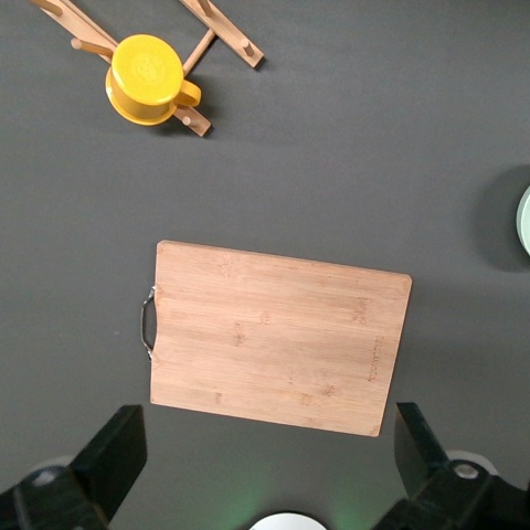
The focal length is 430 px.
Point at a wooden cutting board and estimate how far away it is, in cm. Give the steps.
Pixel: (278, 337)
Edge pixels: (156, 322), (395, 356)
Size in pixels = sqrt((395 - 156)**2 + (356 - 322)**2) = 241 px
Physical size ~ 32.6 cm
Depth = focal length * physical size / size in pixels = 430 * 32.6 / 241 = 58.2 cm
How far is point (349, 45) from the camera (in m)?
0.49
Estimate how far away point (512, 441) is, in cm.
61.2
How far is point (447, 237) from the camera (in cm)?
54.4
